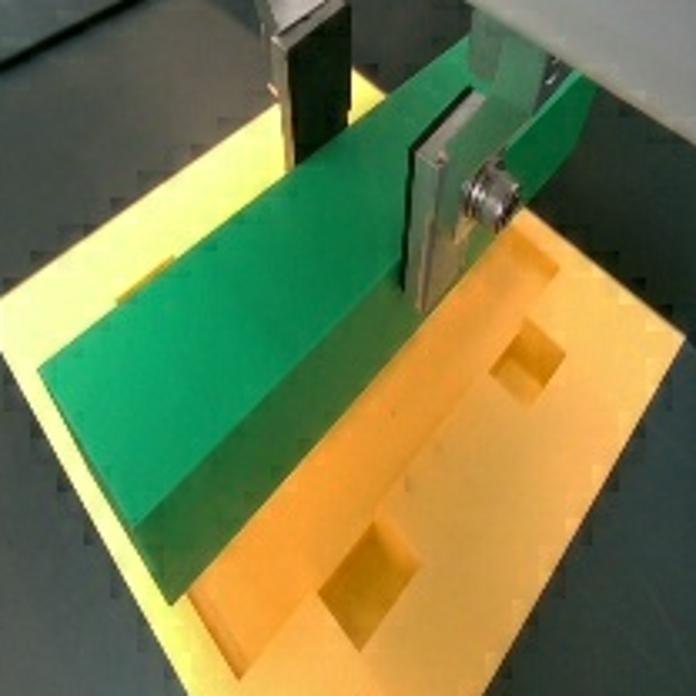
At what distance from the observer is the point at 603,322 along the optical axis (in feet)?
0.804

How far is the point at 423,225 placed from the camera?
0.368 ft

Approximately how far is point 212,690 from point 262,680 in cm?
1.6

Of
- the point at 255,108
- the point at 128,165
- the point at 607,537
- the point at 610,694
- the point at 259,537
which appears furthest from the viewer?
the point at 255,108

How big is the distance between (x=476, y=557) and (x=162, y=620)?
11.3 cm

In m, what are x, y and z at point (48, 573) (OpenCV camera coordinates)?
(-0.136, 0.077, 0.235)

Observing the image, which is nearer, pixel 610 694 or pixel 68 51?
pixel 610 694

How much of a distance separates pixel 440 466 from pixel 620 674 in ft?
0.362

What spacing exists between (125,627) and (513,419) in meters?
0.180

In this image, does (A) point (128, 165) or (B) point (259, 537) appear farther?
(A) point (128, 165)

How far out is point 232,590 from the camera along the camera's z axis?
0.637ft

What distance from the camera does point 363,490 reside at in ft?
0.700

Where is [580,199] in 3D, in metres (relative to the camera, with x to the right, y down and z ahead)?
(0.145, -0.070, 0.325)

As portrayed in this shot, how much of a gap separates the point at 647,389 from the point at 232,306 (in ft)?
0.642

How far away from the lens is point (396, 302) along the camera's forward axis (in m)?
0.135

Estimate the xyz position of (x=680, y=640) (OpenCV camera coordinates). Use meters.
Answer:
(0.149, 0.099, 0.236)

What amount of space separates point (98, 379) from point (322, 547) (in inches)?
4.73

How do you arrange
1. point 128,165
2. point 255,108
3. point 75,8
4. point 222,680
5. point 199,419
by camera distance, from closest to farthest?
point 199,419 → point 222,680 → point 128,165 → point 255,108 → point 75,8

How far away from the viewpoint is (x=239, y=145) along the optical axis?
0.949 ft

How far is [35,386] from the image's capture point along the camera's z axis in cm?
21.7

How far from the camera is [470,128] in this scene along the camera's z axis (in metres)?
0.105

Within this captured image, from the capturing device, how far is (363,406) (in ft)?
0.755

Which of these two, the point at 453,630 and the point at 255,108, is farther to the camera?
the point at 255,108
